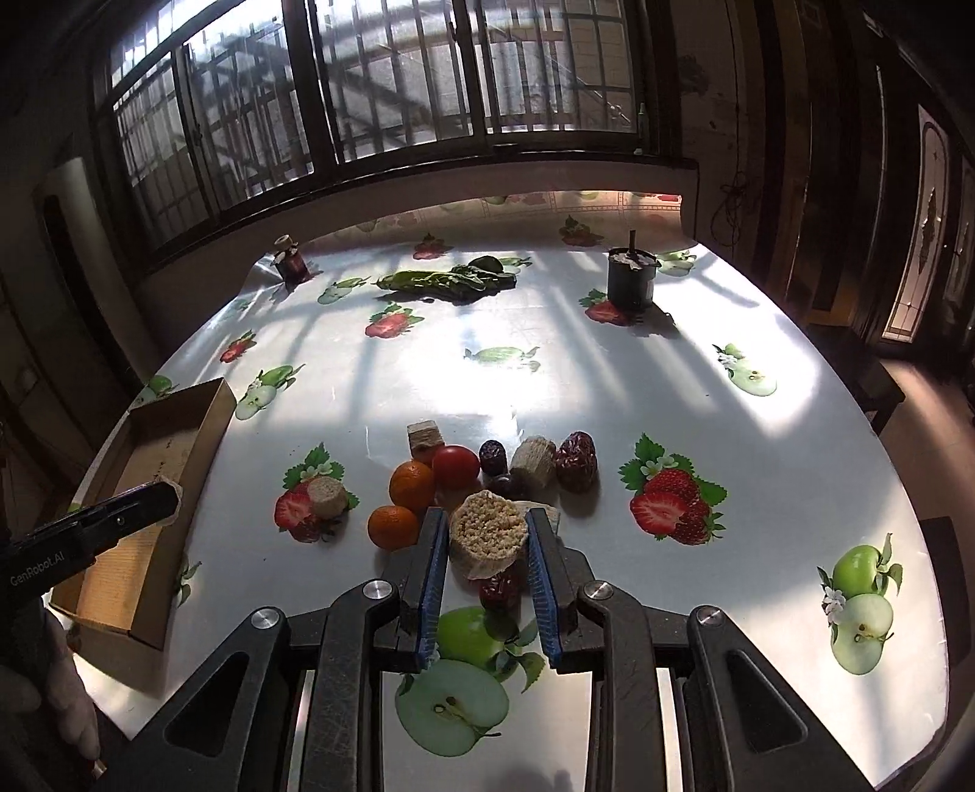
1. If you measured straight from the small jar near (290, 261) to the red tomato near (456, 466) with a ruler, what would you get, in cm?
roughly 62.5 cm
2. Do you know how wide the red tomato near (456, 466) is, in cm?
roughly 3.2 cm
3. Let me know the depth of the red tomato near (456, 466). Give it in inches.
roughly 9.6 in
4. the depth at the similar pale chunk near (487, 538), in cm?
roughly 11.2 cm
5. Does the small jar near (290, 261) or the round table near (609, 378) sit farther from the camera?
the small jar
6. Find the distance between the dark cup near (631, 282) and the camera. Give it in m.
roughly 0.378 m
